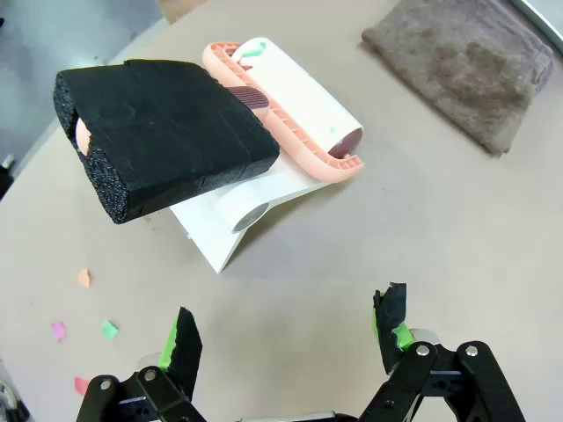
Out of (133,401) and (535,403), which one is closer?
(133,401)

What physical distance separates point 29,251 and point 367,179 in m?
0.350

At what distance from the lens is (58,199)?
266 millimetres

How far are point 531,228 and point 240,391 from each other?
0.934 feet

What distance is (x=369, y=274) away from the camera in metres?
0.232

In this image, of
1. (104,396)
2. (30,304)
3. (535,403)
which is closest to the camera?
(104,396)

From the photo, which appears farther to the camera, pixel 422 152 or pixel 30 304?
pixel 30 304

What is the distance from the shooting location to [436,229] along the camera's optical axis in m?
0.230

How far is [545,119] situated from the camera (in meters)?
0.229

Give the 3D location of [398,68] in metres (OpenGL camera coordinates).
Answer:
(0.092, 0.133, -0.233)

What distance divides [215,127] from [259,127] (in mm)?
26

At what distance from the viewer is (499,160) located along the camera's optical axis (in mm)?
230

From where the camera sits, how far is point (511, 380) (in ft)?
0.686

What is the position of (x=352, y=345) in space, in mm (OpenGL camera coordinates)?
(49, -91, -228)

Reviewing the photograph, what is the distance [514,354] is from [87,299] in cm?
39.0

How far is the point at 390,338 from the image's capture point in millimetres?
111

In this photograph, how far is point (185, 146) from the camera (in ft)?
0.376
